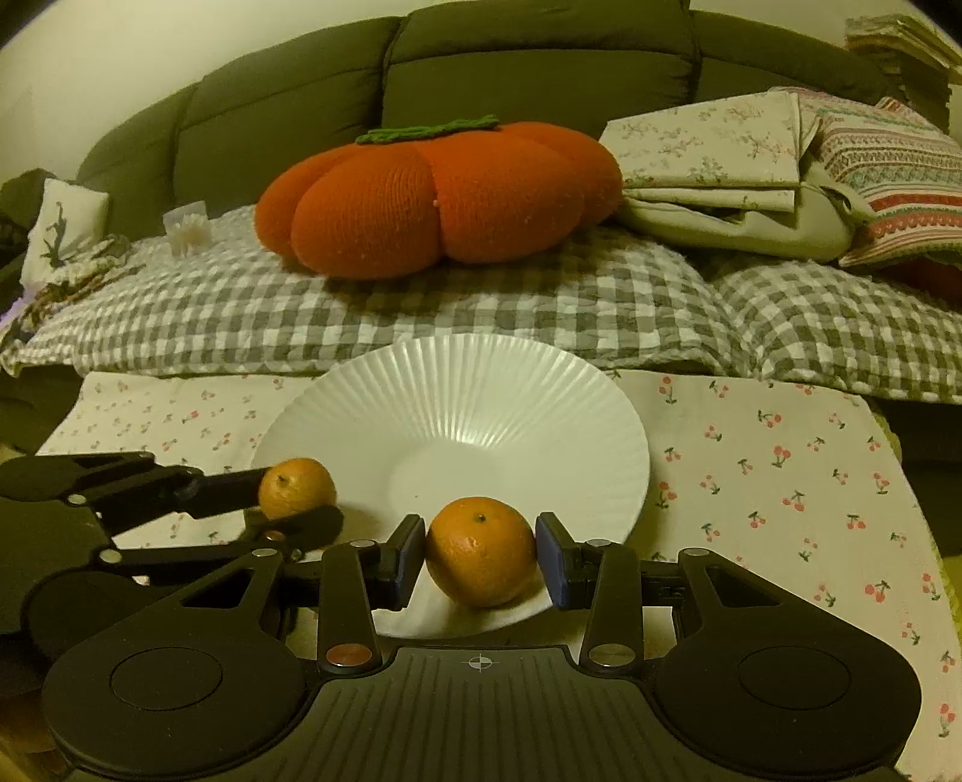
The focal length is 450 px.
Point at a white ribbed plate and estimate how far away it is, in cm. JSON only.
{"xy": [419, 424], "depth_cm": 28.3}
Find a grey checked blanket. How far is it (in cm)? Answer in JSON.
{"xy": [612, 297], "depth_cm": 33.3}
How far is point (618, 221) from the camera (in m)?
0.455
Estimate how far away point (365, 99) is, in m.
0.702
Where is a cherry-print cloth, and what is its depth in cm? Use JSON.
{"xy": [786, 479], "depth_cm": 22.6}
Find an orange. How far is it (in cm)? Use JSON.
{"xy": [482, 557], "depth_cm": 12.9}
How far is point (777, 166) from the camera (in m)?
0.332
